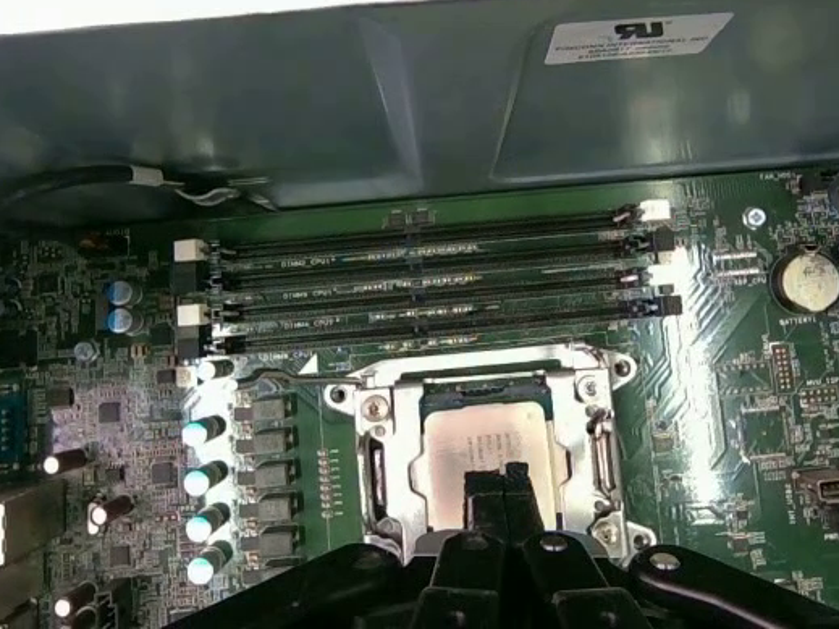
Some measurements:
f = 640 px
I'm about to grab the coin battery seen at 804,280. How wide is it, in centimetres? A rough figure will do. 2cm
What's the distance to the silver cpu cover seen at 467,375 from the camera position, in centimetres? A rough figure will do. 21cm
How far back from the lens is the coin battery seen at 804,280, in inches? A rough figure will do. 8in
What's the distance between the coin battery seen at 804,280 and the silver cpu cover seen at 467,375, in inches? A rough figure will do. 5in
